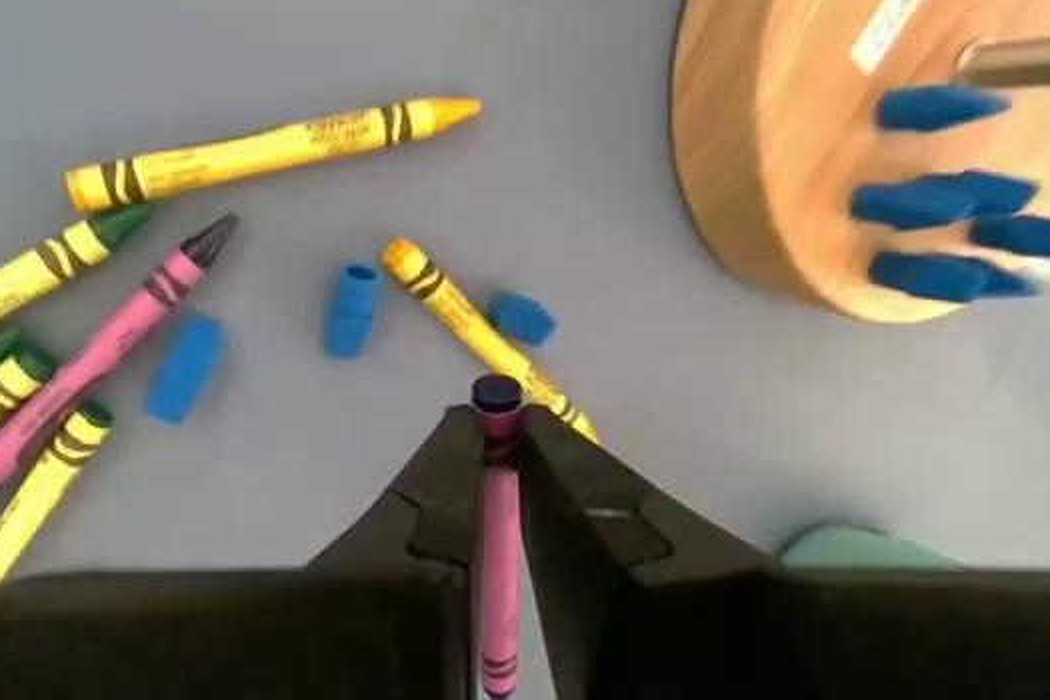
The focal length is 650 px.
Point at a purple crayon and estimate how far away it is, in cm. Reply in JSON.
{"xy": [497, 391], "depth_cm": 10.5}
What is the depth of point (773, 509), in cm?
24.0
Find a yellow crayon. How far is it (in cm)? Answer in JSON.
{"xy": [141, 179], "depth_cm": 13.3}
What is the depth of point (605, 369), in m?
0.196
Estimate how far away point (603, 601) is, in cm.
6.6
